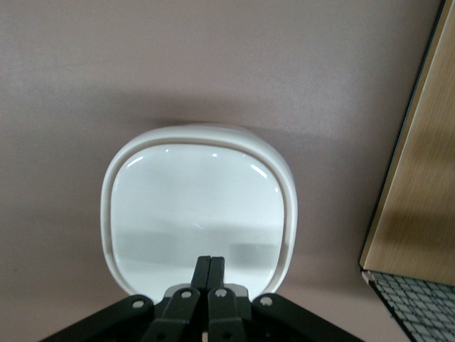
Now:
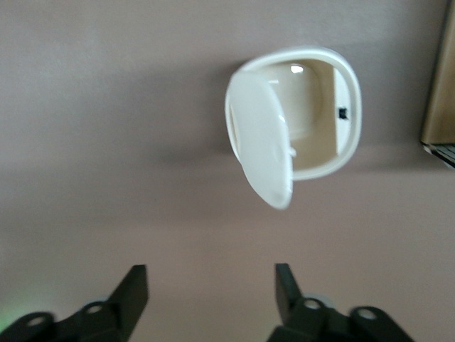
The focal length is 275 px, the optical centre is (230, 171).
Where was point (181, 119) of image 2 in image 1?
[74, 173]
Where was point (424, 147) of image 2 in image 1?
[362, 274]
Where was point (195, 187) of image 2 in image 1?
[75, 264]
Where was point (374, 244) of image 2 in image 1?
out of view
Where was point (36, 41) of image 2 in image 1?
out of view
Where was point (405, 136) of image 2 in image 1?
[343, 253]
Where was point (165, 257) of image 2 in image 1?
out of view
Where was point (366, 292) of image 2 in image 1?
out of view
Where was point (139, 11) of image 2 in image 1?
[46, 27]
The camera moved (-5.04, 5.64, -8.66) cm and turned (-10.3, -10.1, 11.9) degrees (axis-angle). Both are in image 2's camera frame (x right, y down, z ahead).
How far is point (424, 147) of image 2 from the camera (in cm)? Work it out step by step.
In image 1: (362, 274)
Lens distortion: small
Without the rotation = (362, 274) rotated by (10.3, 10.1, -11.9) degrees = (435, 193)
Parallax in y = 193 − 147 = 46 px
Pixels from centre = 193 − 171 = 22 px
Depth = (focal length × move down − pixels from centre × move ahead) / parallax = (275 × 5.64 − 22 × (-8.66)) / 46 = (1551 − (-190.52)) / 46 = 1741.52 / 46 = 37.9 cm
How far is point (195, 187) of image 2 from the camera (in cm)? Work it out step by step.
In image 1: (75, 264)
Lens distortion: small
Without the rotation = (75, 264) rotated by (10.3, 10.1, -11.9) degrees = (154, 229)
Parallax in y = 229 − 187 = 42 px
Pixels from centre = 229 − 171 = 58 px
Depth = (focal length × move down − pixels from centre × move ahead) / parallax = (275 × 5.64 − 58 × (-8.66)) / 42 = (1551 − (-502.28)) / 42 = 2053.28 / 42 = 48.9 cm
